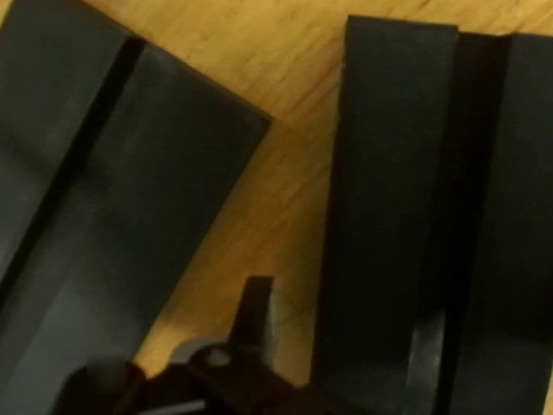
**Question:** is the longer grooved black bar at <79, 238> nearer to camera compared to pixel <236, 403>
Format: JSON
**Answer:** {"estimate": false}

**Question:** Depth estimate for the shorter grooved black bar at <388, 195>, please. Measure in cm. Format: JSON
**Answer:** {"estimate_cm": 14.6}

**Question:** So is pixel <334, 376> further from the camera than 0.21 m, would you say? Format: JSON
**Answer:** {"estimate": false}

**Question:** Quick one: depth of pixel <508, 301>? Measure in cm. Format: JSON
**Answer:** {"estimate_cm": 15.0}

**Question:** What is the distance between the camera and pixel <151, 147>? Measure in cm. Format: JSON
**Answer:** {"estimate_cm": 15.0}

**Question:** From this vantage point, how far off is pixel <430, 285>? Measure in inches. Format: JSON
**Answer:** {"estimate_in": 6.2}

